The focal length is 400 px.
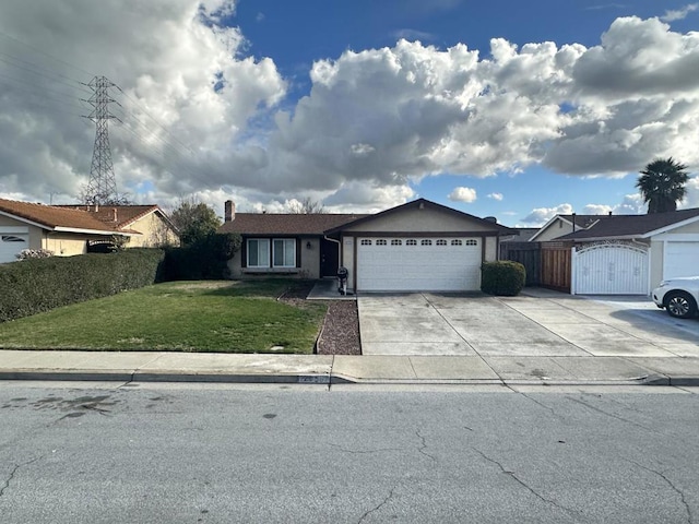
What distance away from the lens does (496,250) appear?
16.6 metres

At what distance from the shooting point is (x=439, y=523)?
2871 mm

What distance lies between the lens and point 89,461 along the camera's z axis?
375cm

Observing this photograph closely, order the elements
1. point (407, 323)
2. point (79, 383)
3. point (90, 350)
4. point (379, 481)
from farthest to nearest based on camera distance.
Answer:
point (407, 323) > point (90, 350) > point (79, 383) > point (379, 481)

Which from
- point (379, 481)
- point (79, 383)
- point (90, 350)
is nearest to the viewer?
point (379, 481)

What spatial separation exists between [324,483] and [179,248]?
21.3 m

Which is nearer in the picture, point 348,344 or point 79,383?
point 79,383

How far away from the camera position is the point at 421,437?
434cm

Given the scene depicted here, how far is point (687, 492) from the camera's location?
3277 mm

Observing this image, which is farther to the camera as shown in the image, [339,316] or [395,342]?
[339,316]

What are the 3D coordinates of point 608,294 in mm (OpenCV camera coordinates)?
(10174, 1264, 15531)

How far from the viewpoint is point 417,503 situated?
3.12 meters

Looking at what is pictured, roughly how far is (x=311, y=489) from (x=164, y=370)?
13.5 feet

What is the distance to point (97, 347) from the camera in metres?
7.68

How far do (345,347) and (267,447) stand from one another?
4183 mm

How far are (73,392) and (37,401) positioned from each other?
1.42 ft

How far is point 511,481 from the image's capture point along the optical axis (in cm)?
344

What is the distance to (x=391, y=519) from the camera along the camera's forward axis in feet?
9.60

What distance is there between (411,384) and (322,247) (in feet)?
55.7

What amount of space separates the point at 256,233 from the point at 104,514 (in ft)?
64.9

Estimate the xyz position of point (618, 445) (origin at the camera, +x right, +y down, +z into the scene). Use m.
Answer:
(2.81, 1.92, 4.14)

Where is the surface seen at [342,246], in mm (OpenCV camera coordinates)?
(-302, -673, 16828)
